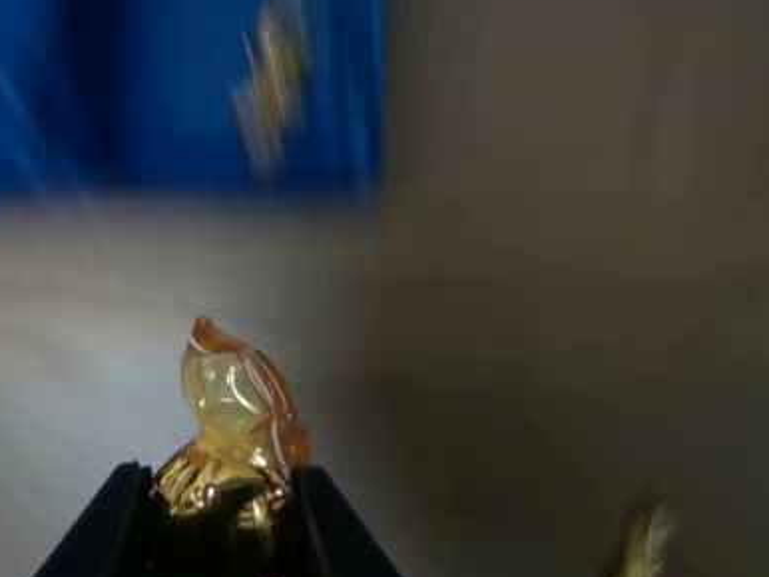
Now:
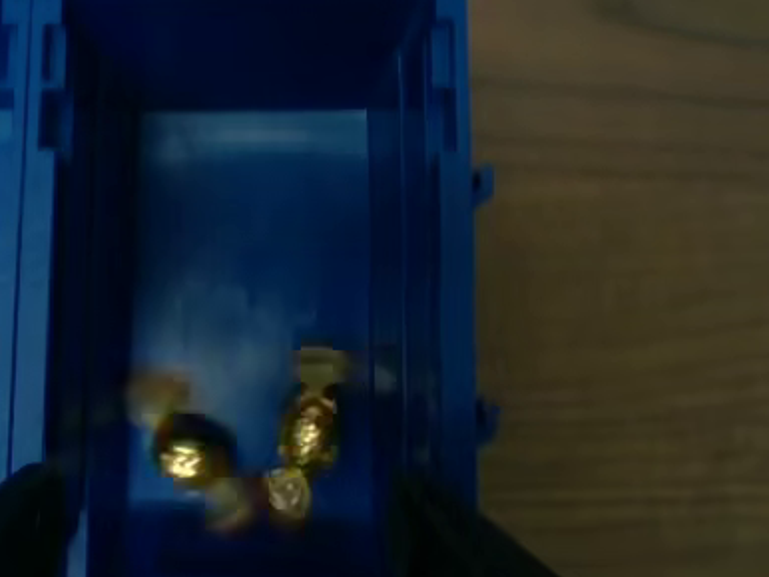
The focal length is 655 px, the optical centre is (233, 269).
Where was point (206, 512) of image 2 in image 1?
moved
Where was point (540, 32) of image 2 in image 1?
out of view
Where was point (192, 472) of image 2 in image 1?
moved
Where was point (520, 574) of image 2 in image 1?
on the gripper
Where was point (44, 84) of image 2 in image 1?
out of view
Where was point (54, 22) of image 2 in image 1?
out of view
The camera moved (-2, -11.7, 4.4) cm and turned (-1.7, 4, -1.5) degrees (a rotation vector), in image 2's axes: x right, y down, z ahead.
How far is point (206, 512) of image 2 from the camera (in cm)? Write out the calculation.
Match in image 1: it moved, so can't triangulate
Estimated depth ≈ 21.1 cm
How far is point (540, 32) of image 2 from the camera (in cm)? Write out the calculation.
Match in image 1: out of view, so can't triangulate
Estimated depth ≈ 23.2 cm
